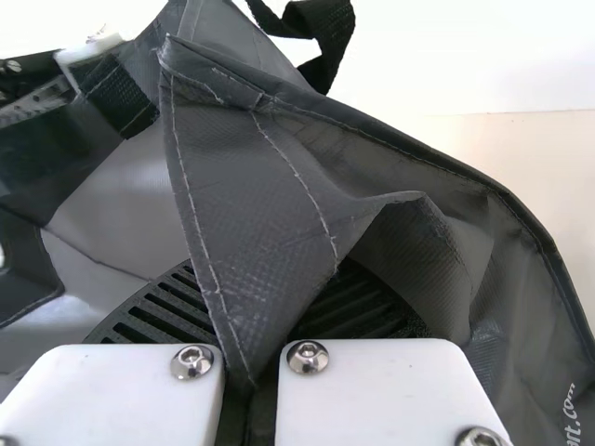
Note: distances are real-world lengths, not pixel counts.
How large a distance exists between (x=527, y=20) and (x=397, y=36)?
12.9cm

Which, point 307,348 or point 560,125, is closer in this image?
point 307,348

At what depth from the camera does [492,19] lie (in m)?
0.33

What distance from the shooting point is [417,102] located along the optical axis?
19.95 inches

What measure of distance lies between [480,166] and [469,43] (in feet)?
0.47

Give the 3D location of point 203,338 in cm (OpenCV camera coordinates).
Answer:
(-2.0, 2.4, 7.6)

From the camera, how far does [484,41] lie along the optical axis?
35.9 cm

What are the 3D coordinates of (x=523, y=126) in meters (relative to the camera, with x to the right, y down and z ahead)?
(0.266, -0.113, 0.427)

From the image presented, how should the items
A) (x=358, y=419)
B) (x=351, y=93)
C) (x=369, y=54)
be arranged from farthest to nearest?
(x=351, y=93) > (x=369, y=54) > (x=358, y=419)

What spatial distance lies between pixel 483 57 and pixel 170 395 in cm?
43.4

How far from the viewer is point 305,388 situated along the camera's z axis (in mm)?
61

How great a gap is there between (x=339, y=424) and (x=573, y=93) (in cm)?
45.2

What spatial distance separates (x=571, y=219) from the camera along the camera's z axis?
14.04 inches

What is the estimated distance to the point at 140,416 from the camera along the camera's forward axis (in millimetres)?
57

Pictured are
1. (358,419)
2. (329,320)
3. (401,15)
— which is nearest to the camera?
(358,419)

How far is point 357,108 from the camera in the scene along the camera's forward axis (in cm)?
58.9

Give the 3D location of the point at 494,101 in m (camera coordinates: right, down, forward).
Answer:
(0.236, -0.145, 0.436)

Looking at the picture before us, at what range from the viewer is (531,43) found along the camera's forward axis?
1.111 ft

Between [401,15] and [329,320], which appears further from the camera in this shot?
[401,15]

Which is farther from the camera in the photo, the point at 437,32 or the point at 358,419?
the point at 437,32

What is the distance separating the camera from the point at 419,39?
394mm

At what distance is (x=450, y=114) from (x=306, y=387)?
1.696ft

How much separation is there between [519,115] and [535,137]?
4.0 cm
